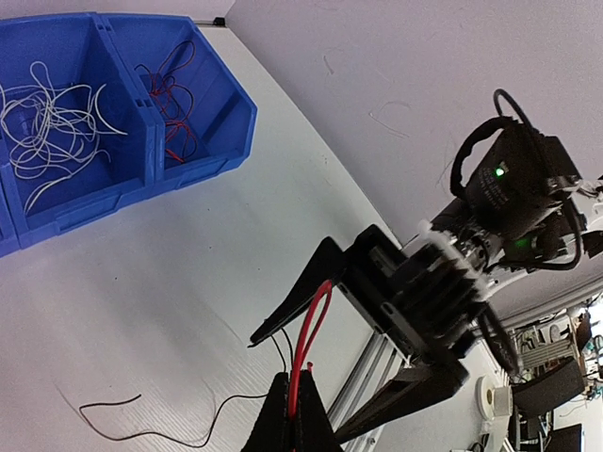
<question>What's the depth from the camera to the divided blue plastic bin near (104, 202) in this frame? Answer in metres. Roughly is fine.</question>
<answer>0.28</answer>
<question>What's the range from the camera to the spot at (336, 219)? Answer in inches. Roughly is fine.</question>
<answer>23</answer>
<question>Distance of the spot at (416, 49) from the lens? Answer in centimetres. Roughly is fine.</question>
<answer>54</answer>
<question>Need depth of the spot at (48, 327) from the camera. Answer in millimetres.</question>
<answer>229</answer>
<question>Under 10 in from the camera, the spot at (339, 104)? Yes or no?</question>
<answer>No.</answer>
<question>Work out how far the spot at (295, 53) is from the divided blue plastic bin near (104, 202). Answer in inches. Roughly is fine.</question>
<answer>22</answer>
